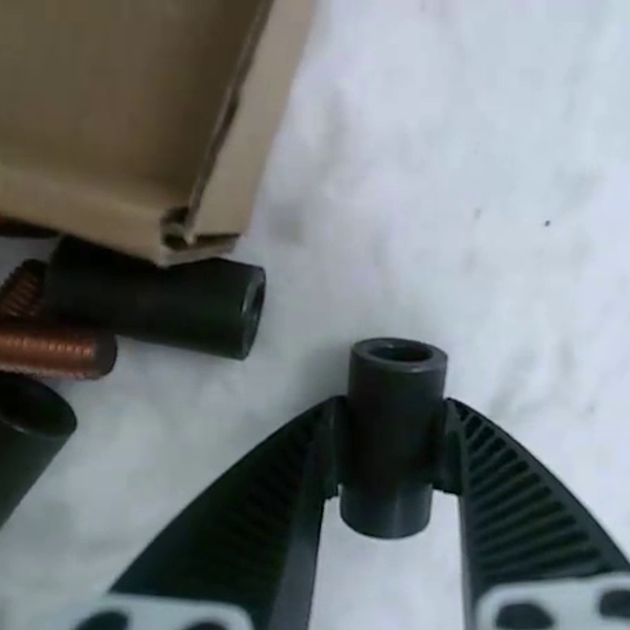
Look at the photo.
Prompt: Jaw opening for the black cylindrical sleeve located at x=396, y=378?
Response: 1.7 centimetres

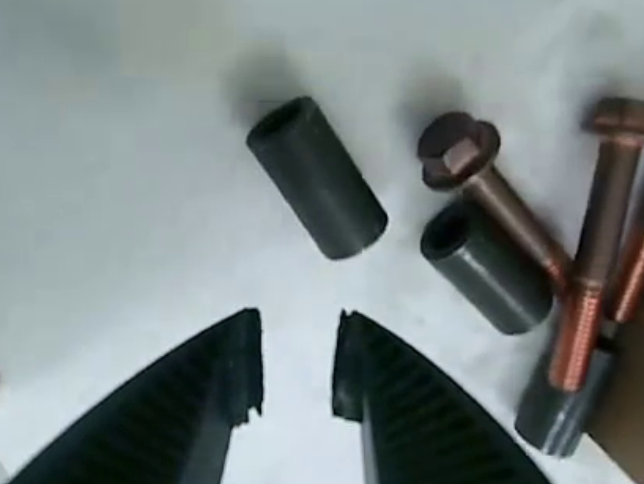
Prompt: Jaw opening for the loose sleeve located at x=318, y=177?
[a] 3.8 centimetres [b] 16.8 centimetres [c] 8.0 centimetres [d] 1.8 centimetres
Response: d

